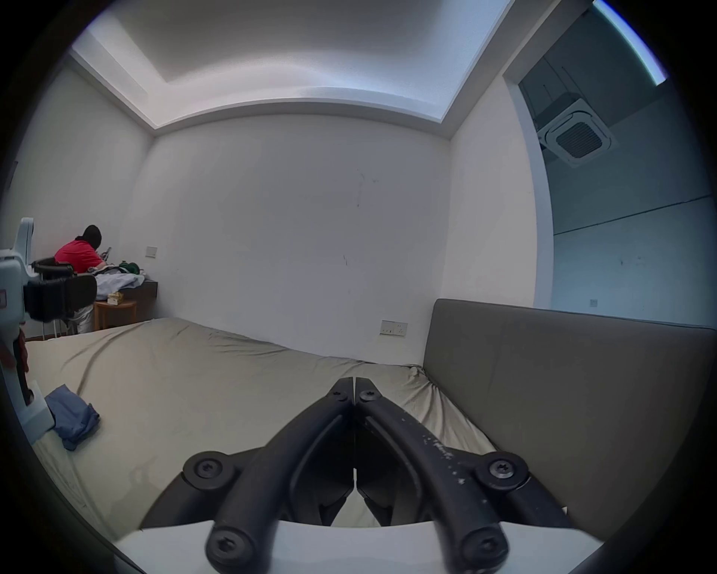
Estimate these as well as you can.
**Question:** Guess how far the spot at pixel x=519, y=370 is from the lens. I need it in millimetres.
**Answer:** 505 millimetres.

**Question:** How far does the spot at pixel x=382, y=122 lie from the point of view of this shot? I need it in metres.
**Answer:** 1.406 metres.

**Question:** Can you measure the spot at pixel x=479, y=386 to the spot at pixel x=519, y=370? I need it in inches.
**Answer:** 9.0 inches.

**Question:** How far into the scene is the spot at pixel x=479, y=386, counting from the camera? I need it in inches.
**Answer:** 27.2 inches.

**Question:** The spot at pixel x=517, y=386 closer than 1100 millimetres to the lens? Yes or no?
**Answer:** Yes.

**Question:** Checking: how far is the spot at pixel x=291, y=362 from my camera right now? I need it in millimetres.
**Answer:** 1125 millimetres.

